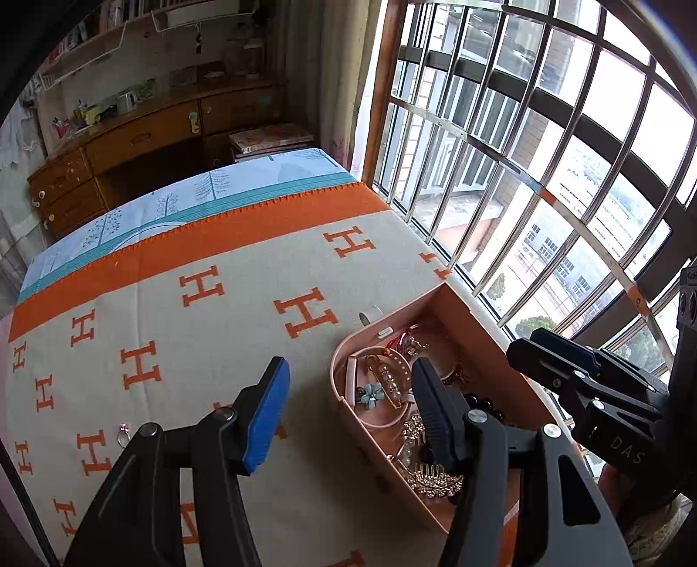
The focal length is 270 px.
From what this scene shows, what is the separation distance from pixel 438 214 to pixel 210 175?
623 mm

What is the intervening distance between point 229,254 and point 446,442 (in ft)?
0.922

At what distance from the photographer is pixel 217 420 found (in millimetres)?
72

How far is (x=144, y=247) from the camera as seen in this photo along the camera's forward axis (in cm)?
27.2

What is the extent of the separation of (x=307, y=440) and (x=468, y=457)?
14.8cm

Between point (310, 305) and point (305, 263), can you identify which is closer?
point (310, 305)

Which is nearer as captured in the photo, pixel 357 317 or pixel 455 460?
pixel 455 460

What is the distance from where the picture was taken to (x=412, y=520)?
14.4 centimetres

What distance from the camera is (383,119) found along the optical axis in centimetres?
77.4

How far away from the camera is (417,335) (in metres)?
0.237

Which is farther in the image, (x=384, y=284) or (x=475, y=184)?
(x=475, y=184)

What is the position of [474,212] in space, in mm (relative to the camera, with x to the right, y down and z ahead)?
(330, -217, 616)

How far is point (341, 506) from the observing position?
15.0 centimetres

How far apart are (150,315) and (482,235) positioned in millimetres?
721

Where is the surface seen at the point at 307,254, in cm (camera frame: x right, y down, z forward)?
(-4.3, -4.5, 28.9)

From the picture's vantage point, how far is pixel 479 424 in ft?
0.224

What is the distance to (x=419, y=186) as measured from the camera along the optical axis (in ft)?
2.516

